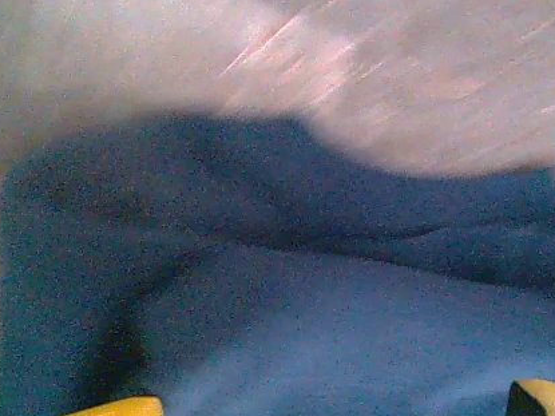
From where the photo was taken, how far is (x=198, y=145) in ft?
0.498

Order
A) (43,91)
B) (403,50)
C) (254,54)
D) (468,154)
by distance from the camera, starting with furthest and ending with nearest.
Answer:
(468,154) → (403,50) → (254,54) → (43,91)

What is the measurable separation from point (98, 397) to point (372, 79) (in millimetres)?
126

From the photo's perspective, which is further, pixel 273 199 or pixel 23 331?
pixel 273 199

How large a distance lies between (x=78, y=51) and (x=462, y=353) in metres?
0.148

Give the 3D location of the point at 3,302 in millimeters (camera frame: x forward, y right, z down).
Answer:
(141, -70, 25)

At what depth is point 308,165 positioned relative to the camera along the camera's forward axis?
6.69 inches

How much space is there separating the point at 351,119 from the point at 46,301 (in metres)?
0.106

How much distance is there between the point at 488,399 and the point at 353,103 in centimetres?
12.4

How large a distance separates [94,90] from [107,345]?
0.065 meters

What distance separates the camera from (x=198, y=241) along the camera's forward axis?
5.78 inches

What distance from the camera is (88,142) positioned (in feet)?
0.458

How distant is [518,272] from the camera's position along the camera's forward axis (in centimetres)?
22.5

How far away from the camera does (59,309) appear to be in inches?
5.47

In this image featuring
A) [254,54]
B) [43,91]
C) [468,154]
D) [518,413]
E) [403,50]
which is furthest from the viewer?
[468,154]

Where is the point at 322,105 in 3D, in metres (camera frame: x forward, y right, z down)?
(0.169, 0.015, -0.033)

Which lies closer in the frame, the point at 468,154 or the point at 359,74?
the point at 359,74

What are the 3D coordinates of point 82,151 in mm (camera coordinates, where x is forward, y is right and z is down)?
(139, -49, -14)

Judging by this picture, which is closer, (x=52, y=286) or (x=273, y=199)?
(x=52, y=286)

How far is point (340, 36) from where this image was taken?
0.539 feet

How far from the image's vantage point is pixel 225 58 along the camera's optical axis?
150 millimetres

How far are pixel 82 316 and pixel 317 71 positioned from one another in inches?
3.84

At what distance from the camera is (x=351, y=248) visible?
189 mm
